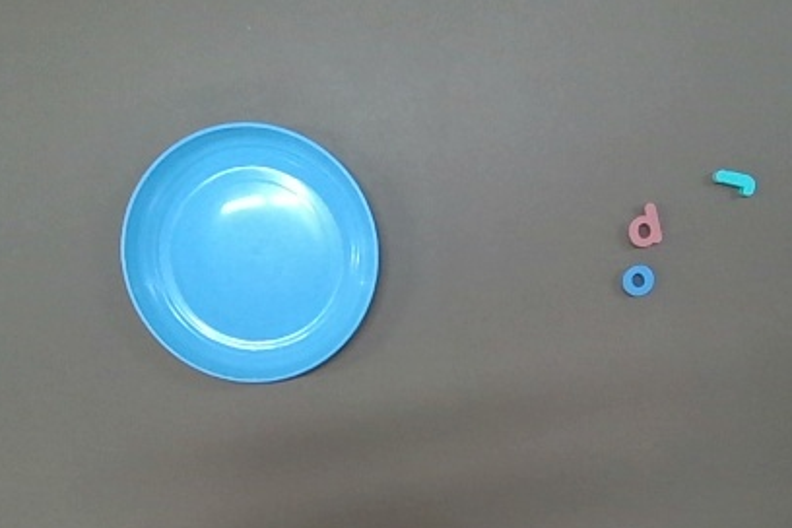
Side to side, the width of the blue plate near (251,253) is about 19.9 centimeters.
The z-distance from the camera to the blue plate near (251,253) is 59.6 centimeters.
